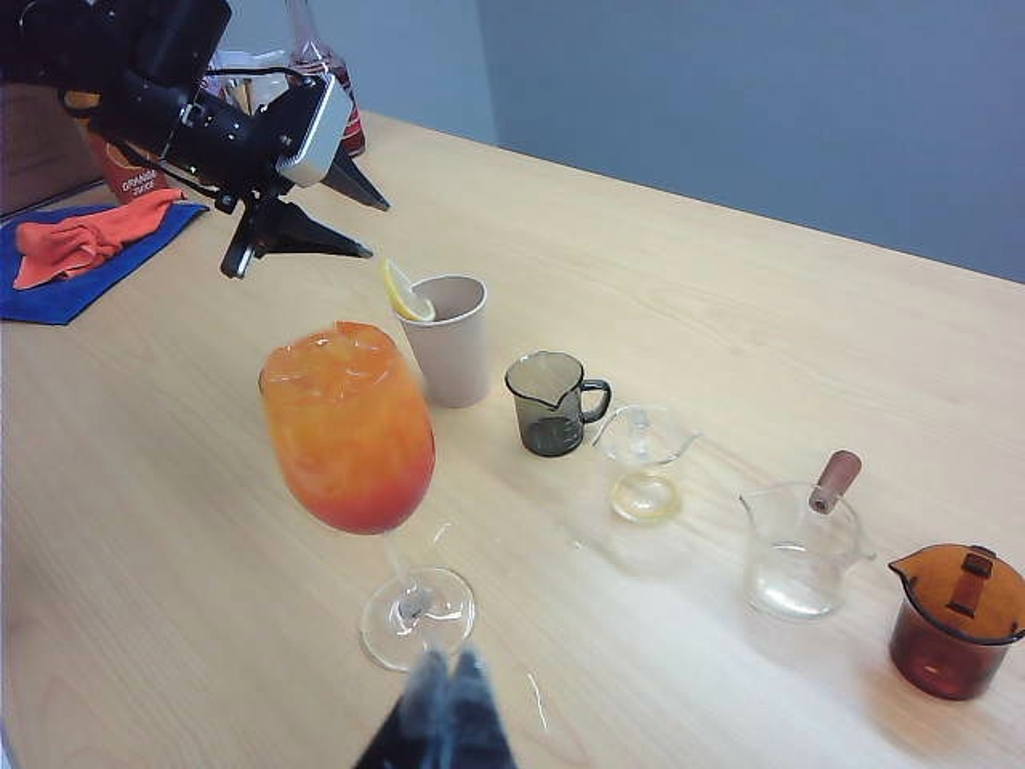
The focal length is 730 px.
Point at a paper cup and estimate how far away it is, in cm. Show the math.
Location: (450, 345)
Edge pixels: (440, 276), (443, 406)
Apparent size = √((443 - 440)² + (406 - 276)²) = 130 px
Physical size ≈ 11.1 cm
Distance from the camera = focal length × physical size / apparent size = 730 × 11.1 / 130 = 62.3 cm
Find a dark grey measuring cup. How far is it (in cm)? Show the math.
Location: (546, 383)
Edge pixels: (509, 367), (582, 428)
Apparent size = √((582 - 509)² + (428 - 367)²) = 95 px
Physical size ≈ 7.2 cm
Distance from the camera = focal length × physical size / apparent size = 730 × 7.2 / 95 = 55.3 cm
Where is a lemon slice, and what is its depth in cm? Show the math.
Location: (410, 305)
Edge pixels: (382, 274), (426, 321)
Apparent size = √((426 - 382)² + (321 - 274)²) = 64 px
Physical size ≈ 5.0 cm
Distance from the camera = focal length × physical size / apparent size = 730 × 5.0 / 64 = 57.0 cm
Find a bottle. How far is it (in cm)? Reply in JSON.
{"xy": [311, 55], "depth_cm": 106.4}
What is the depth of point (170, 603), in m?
0.50
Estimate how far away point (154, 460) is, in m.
0.62
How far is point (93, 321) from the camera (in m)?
0.82
